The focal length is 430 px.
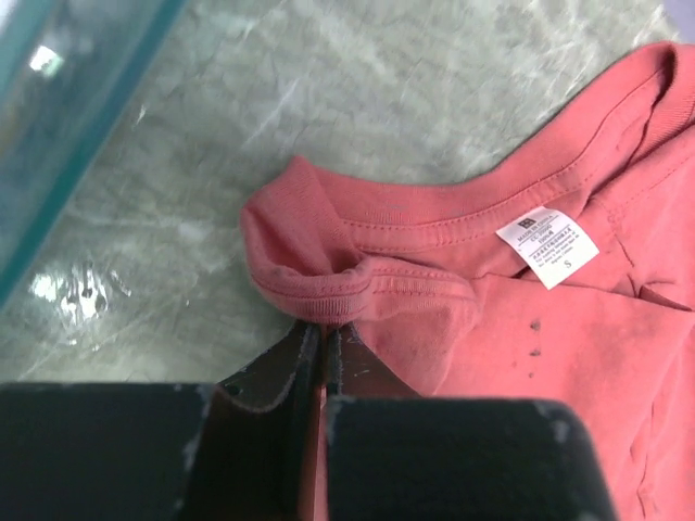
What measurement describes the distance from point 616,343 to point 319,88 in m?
0.18

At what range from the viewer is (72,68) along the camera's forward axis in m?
0.12

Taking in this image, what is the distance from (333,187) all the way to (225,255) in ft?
0.15

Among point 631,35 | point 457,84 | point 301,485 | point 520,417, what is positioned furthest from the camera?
point 631,35

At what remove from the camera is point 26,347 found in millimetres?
136

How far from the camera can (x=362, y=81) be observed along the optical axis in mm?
148

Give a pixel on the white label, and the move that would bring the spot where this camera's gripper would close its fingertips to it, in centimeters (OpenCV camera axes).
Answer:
[547, 244], offset (8.8, -2.5, 2.2)

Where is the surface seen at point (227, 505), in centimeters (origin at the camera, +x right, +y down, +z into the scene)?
(-1.2, 2.4, 4.1)

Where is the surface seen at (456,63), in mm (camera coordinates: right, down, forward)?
(41, -75, 158)

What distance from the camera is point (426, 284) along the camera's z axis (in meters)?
0.16

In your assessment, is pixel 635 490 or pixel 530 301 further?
pixel 635 490

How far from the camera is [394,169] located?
6.33 inches

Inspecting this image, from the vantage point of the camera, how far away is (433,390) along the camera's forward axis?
173 millimetres

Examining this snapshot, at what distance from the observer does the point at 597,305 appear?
0.20 metres

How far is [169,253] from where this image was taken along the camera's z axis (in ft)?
0.47

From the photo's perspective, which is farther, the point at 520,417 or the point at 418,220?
the point at 418,220

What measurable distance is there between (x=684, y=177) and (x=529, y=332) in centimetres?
10.9

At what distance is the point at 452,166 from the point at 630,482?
0.22m
